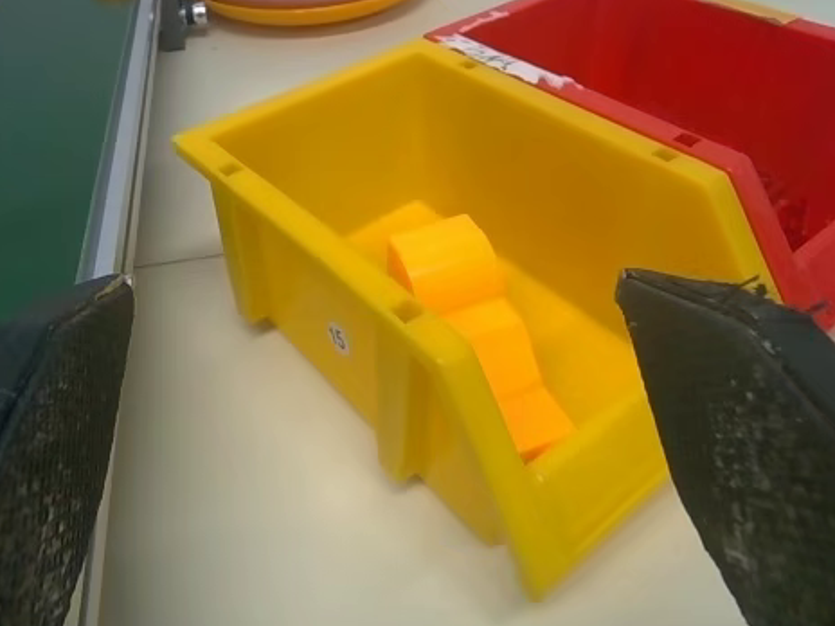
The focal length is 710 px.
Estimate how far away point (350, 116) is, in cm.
29.0
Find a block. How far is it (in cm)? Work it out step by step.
Location: (447, 263)
Endpoints: (430, 225), (456, 308)
Span in the image = √((456 - 430)² + (308 - 225)²) = 87 px
Real span ≈ 3.0 cm
Distance = focal length · real span / span in the image = 710 · 3.0 / 87 = 24.5 cm
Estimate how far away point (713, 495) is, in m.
0.078
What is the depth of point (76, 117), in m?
0.294
